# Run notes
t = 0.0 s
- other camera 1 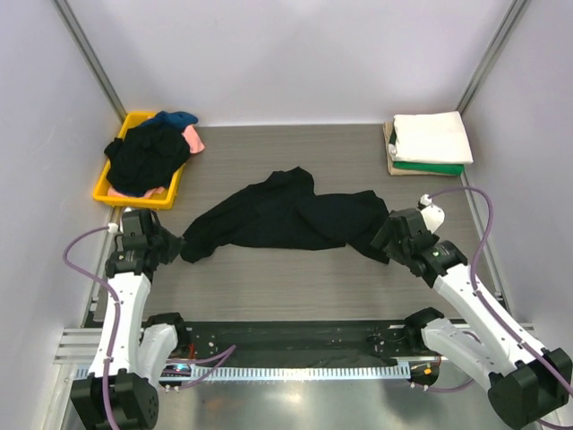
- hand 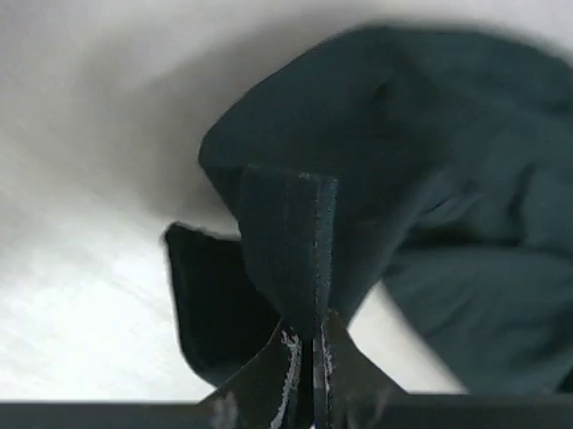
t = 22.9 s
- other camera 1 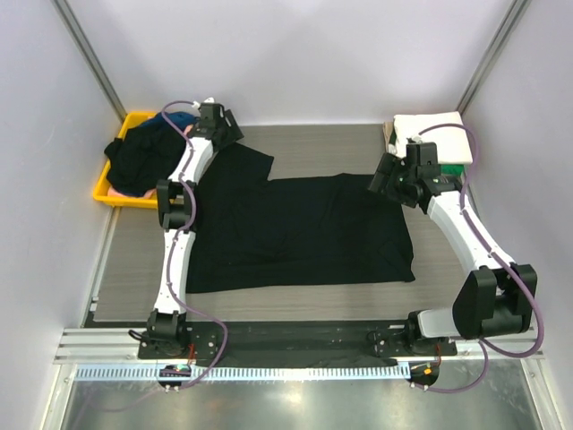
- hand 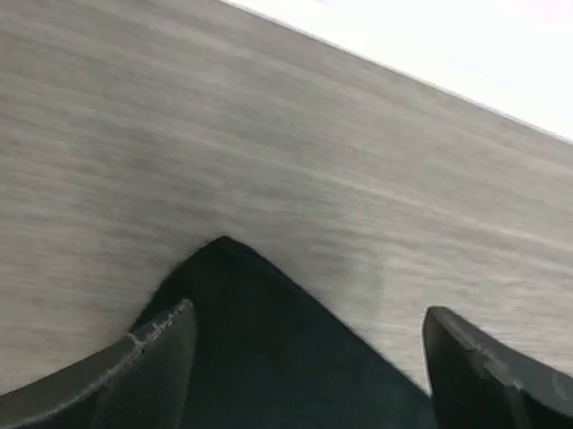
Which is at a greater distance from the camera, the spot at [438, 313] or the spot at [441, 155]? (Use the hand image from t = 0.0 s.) spot at [438, 313]
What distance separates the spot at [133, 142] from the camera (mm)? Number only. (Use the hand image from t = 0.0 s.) 228
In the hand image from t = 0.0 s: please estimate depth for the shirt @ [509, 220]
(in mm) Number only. 322
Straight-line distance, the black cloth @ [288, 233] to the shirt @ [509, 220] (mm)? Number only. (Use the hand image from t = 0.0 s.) 244
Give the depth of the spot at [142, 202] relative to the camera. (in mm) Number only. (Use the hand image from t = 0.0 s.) 236
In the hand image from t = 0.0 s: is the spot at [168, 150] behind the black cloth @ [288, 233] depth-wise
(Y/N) Y
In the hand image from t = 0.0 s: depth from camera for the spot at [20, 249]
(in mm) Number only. 218
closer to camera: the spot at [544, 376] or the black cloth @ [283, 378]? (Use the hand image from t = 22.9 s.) spot at [544, 376]
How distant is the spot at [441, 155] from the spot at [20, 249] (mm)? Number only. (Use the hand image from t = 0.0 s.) 199
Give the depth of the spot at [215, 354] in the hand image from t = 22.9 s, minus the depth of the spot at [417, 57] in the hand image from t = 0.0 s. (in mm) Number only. -107
